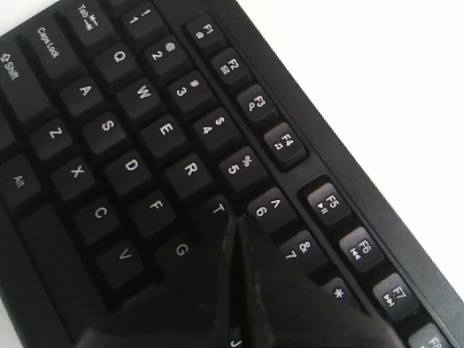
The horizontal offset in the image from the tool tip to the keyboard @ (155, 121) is 3.2 cm to the left.
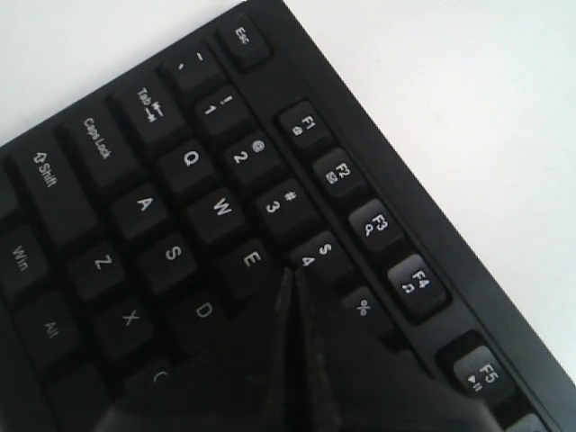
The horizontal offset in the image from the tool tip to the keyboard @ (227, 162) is 2.0 cm to the left.
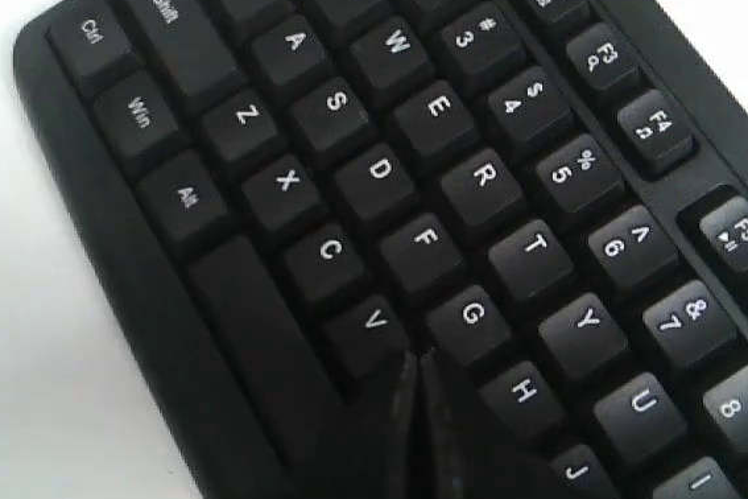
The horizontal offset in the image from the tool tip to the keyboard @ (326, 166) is 2.0 cm to the left.
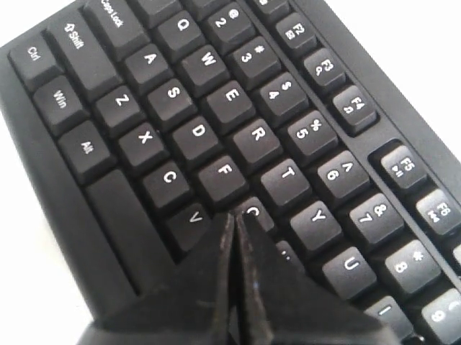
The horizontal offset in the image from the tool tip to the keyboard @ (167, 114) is 2.6 cm to the left.
